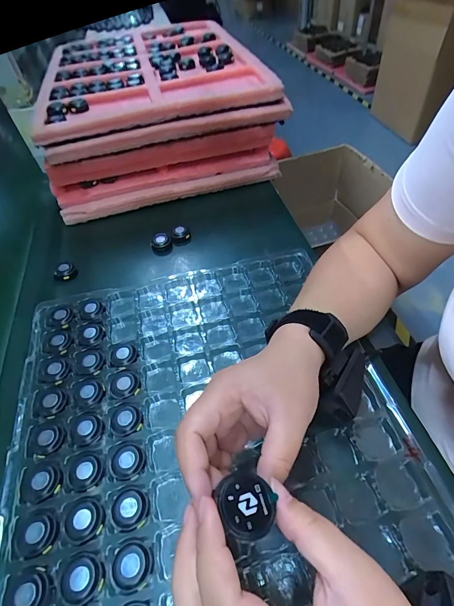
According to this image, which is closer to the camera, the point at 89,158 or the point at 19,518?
the point at 19,518

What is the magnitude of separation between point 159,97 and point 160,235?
261 mm

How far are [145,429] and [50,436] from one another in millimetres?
89

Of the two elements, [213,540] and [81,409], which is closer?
[213,540]

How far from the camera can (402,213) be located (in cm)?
30.9

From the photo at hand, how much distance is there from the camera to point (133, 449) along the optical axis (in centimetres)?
29.8

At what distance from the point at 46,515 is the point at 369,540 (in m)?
0.255

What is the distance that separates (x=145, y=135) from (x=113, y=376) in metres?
0.358

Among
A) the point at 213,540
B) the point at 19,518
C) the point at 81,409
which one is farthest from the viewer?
the point at 81,409

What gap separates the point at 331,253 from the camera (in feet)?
1.256

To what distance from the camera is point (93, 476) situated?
0.934ft

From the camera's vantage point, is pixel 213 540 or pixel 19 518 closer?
pixel 213 540

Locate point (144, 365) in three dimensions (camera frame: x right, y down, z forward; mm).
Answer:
(-88, 67, 354)

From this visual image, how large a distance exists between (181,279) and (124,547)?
284 mm

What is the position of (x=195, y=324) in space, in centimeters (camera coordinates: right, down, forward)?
(-3.7, 2.5, 39.6)

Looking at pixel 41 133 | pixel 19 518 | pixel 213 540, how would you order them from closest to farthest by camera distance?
pixel 213 540 → pixel 19 518 → pixel 41 133

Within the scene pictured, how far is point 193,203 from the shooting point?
1.893 feet

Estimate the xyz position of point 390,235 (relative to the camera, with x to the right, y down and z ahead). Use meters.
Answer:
(0.164, -0.067, 0.331)

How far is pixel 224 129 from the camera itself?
1.689 feet

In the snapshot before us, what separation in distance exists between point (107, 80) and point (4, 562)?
691 millimetres

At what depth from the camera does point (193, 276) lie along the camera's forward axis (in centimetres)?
43.4

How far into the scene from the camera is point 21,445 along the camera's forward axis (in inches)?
12.06

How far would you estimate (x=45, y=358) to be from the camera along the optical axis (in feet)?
1.207
